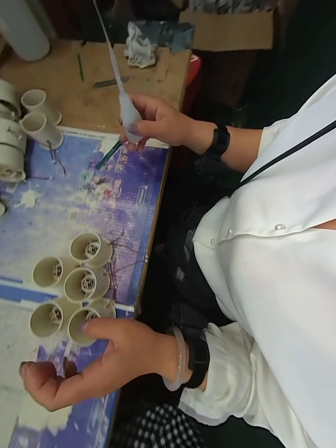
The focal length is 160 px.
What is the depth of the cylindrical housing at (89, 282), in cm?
26.9
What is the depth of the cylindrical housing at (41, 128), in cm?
34.8
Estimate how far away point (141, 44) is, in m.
0.384
